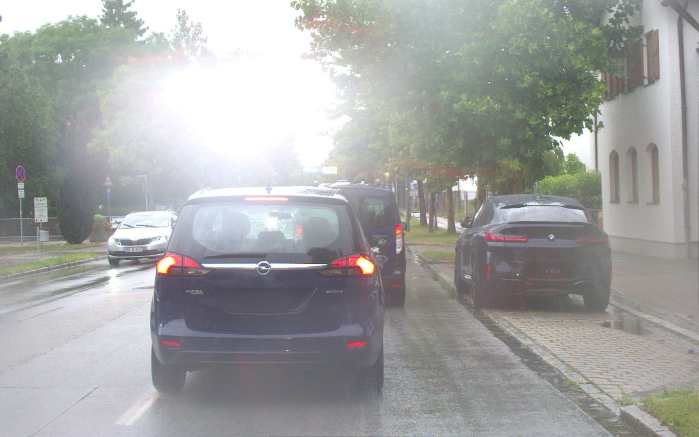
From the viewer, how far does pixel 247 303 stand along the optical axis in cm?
896

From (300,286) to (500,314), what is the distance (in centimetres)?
844

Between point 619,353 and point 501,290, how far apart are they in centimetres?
426

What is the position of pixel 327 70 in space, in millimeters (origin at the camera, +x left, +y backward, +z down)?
(451, -29235, -3338)

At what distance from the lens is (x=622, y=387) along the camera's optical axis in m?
10.4

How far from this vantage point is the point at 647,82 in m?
31.7

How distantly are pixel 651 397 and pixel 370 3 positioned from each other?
67.8ft

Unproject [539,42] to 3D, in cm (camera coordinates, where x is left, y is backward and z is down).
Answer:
(-423, -2745, -376)

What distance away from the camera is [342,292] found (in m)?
9.02

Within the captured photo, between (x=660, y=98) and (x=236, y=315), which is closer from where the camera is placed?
(x=236, y=315)

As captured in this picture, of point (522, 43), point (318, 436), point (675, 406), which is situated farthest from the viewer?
point (522, 43)

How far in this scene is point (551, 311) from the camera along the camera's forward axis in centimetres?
1743

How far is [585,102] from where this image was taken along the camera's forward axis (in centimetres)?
2835

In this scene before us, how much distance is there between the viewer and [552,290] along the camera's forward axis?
55.9 ft

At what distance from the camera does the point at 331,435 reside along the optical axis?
27.9 ft

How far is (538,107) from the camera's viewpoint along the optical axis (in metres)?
28.8

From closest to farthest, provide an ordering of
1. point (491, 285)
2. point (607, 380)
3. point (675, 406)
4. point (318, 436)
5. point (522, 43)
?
point (318, 436) < point (675, 406) < point (607, 380) < point (491, 285) < point (522, 43)

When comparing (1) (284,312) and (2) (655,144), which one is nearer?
(1) (284,312)

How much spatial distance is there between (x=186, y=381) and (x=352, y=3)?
20548 millimetres

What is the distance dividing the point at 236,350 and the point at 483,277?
28.0 feet

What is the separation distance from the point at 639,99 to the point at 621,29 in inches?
118

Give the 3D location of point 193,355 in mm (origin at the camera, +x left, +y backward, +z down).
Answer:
(1102, -8916, 1007)

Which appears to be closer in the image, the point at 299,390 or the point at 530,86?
the point at 299,390
